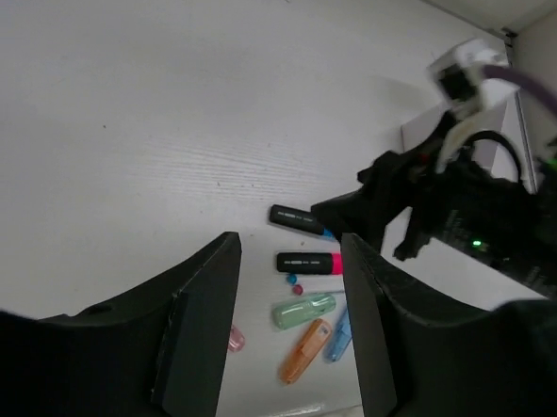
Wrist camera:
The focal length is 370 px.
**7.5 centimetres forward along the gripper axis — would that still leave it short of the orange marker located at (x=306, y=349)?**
No.

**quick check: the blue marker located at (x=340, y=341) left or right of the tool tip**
right

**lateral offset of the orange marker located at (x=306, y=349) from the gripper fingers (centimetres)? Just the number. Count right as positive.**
0.9

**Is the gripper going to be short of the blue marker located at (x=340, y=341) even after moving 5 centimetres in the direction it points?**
Yes.

